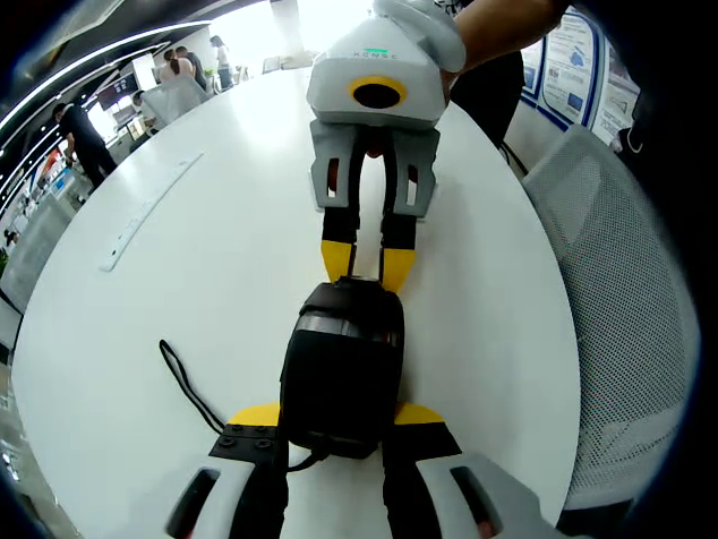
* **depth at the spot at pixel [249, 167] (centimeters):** 31
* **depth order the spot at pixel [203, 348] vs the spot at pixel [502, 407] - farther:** spot at pixel [203, 348]
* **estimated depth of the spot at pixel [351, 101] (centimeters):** 11
